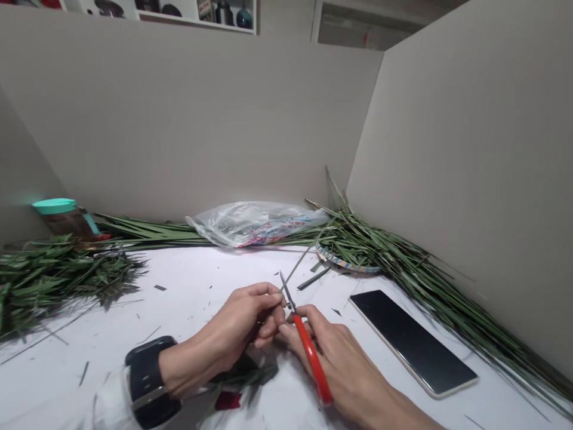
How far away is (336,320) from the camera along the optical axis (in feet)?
1.057

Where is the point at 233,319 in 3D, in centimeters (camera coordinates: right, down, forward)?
(-5.3, 13.7, 18.4)

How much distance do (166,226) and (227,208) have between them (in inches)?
8.79

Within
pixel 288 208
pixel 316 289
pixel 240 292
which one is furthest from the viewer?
pixel 288 208

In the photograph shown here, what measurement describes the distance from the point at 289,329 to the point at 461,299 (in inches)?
12.03

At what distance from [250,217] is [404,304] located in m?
0.408

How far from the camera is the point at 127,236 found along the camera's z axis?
19.89 inches

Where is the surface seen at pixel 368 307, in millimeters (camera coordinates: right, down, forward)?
(146, 218, 344)

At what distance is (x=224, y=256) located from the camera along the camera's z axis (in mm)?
479

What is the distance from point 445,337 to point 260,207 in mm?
452

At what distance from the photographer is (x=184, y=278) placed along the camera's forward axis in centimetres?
39.6

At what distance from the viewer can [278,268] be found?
0.443 m

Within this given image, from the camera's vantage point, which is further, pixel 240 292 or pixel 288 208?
pixel 288 208

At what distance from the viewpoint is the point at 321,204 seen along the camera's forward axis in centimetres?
64.9

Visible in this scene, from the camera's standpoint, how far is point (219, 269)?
42.7cm

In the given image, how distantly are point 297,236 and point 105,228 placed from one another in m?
0.540

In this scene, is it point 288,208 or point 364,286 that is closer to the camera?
point 364,286

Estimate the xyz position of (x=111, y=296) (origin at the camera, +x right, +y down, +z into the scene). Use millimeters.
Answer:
(-322, 198, 329)

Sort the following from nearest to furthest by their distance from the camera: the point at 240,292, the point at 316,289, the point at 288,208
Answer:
the point at 240,292
the point at 316,289
the point at 288,208

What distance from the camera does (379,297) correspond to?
0.368 meters

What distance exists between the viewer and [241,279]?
39.8 cm

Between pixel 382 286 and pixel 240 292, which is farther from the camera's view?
pixel 382 286

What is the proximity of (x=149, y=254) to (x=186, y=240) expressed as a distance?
96mm
